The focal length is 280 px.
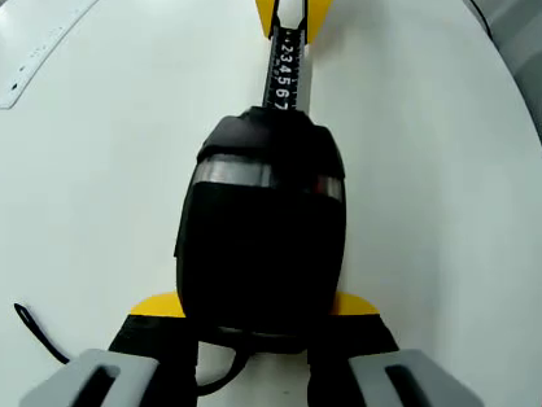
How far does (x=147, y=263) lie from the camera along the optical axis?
0.141 meters

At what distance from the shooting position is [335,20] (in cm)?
22.2

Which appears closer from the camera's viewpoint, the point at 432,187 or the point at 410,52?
the point at 432,187

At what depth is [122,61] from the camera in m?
0.198

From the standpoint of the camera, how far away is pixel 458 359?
0.398ft

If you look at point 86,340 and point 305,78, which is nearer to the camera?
point 86,340

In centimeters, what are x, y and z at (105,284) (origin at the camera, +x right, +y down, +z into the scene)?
(-9.5, 5.1, 13.5)

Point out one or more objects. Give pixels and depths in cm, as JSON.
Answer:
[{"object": "case", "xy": [261, 227], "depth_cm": 6.8}]

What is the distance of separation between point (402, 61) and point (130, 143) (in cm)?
23.7

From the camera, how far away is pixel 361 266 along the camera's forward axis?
144mm

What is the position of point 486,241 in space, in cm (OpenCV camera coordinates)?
(15.1, 3.3, 14.7)

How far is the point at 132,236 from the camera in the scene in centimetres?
14.6

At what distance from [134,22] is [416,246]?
1.083 ft

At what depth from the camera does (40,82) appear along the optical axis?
193mm

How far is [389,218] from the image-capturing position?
154 millimetres

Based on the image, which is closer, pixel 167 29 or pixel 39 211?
pixel 39 211

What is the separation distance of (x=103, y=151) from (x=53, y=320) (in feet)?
0.408

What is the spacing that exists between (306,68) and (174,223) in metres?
0.149
